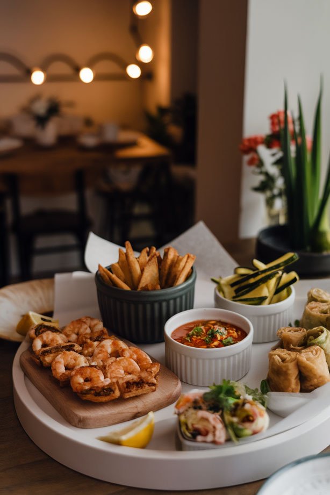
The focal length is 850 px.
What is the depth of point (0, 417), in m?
0.821
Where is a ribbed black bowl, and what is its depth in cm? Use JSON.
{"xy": [142, 308], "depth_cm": 88.3}
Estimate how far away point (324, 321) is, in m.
0.868
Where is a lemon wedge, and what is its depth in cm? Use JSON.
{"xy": [133, 433], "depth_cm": 73.2}
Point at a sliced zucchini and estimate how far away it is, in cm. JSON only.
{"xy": [268, 269], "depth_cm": 92.2}
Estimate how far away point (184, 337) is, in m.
0.851
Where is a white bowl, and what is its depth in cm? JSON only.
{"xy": [208, 358], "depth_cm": 81.1}
